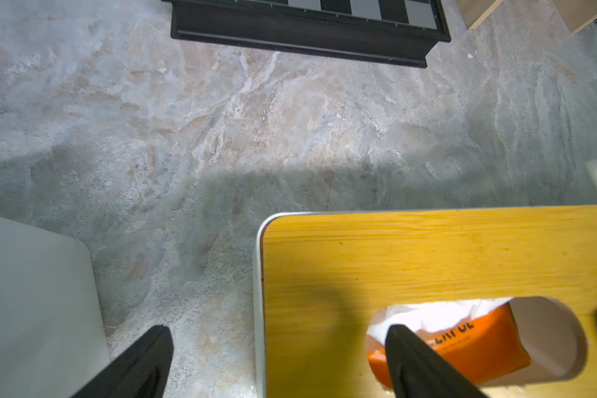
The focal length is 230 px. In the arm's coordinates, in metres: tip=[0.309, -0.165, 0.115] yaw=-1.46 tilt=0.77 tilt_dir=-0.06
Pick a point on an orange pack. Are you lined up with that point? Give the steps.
Orange pack: pixel (480, 346)
Where the gripper would land if lowered vertically: (277, 334)
Gap right in the image ≈ 0.112 m
Gap up in the image ≈ -0.012 m
Image right, in the arm's axes = (cos(yaw), sin(yaw)) = (cos(-1.46), sin(-1.46)) = (0.111, -0.994)
Image up, in the arm's axes = (-sin(yaw), cos(yaw)) = (0.994, 0.111)
Move = gap right * image right + gap up * image up = 0.112 * (0.111, -0.994) + (-0.012) * (0.994, 0.111) = (0.001, -0.113) m
Goal = tip + move = (0.309, -0.165) + (0.001, -0.113) = (0.310, -0.278) m
Distance to move = sqrt(0.001^2 + (-0.113)^2) = 0.113 m
Lined up (within 0.02 m)? 0.113 >= 0.02, so no
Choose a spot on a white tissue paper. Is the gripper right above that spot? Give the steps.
White tissue paper: pixel (435, 317)
Where the gripper would land if lowered vertically: (277, 334)
Gap right in the image ≈ 0.083 m
Gap up in the image ≈ 0.003 m
Image right, in the arm's axes = (cos(yaw), sin(yaw)) = (cos(-1.46), sin(-1.46)) = (0.111, -0.994)
Image up, in the arm's axes = (-sin(yaw), cos(yaw)) = (0.994, 0.111)
Move = gap right * image right + gap up * image up = 0.083 * (0.111, -0.994) + 0.003 * (0.994, 0.111) = (0.012, -0.082) m
Goal = tip + move = (0.309, -0.165) + (0.012, -0.082) = (0.321, -0.247) m
Distance to move = sqrt(0.012^2 + (-0.082)^2) = 0.083 m
Lined up (within 0.02 m)? 0.083 >= 0.02, so no
